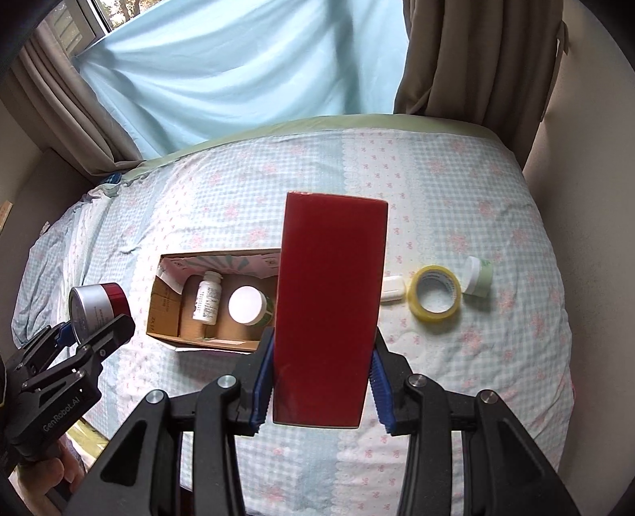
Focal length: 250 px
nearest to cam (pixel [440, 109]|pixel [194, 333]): pixel [194, 333]
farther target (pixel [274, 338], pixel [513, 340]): pixel [513, 340]
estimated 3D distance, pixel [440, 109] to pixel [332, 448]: 91.1 centimeters
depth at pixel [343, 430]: 34.9 centimeters
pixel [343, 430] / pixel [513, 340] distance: 36.0 centimeters
